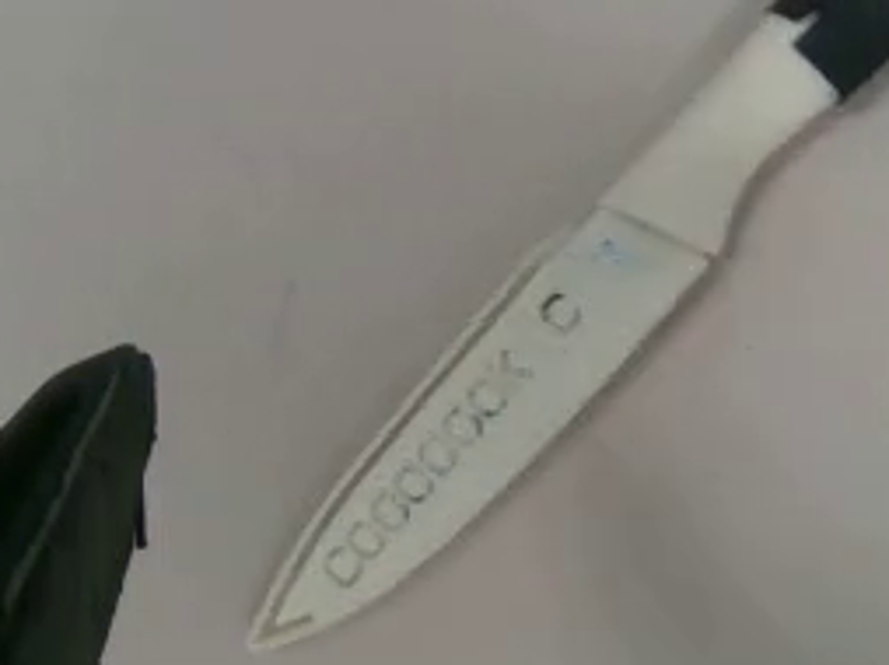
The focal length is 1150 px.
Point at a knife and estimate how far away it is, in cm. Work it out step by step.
Location: (596, 285)
Edges: (604, 196), (694, 280)
Apparent span = √((694 - 604)² + (280 - 196)²) = 123 px
Actual span ≈ 2.4 cm
Distance from the camera = focal length × actual span / apparent span = 1150 × 2.4 / 123 = 22.4 cm
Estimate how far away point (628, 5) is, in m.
0.229
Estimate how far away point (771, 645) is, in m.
0.217
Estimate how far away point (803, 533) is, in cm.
21.8
